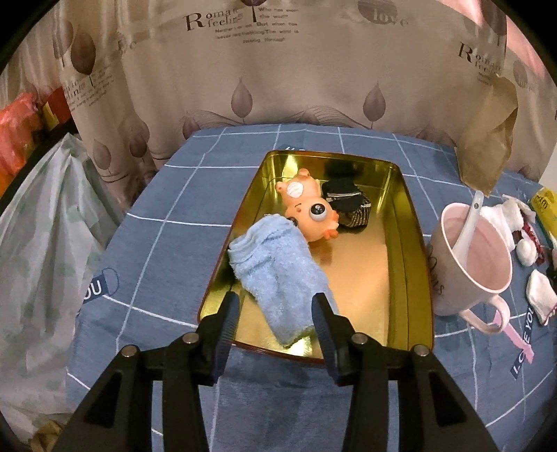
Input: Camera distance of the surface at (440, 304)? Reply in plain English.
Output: 14.6cm, roughly.
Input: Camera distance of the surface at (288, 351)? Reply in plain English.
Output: 16.3cm, roughly.
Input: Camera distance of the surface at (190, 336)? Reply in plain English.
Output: 7.5cm, roughly.
